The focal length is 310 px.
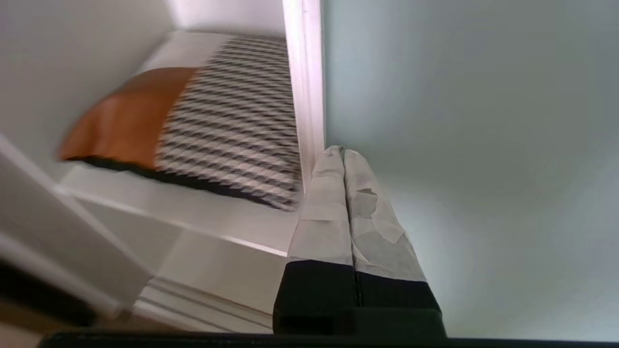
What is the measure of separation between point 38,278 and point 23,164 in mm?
398

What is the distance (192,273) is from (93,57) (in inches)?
24.11

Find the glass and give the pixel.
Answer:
(460,121)

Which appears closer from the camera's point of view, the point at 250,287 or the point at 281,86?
the point at 281,86

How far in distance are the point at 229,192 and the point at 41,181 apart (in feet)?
1.186

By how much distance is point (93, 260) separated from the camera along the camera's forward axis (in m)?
0.705

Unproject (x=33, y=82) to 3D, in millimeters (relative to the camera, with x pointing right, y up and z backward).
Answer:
(-443, 147, -491)

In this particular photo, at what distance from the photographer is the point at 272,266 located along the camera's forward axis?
920mm

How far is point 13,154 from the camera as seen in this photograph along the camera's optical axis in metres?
0.497

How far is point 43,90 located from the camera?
19.90 inches

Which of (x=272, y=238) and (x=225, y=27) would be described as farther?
(x=225, y=27)

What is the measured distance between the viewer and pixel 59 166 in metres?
0.559

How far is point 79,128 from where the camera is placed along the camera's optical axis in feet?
1.644

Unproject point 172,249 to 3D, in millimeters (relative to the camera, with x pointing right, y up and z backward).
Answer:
(-427, -226, -948)

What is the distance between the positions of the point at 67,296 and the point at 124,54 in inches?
26.55

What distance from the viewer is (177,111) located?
0.500 meters

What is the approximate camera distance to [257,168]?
456mm

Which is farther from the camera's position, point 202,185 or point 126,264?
point 126,264
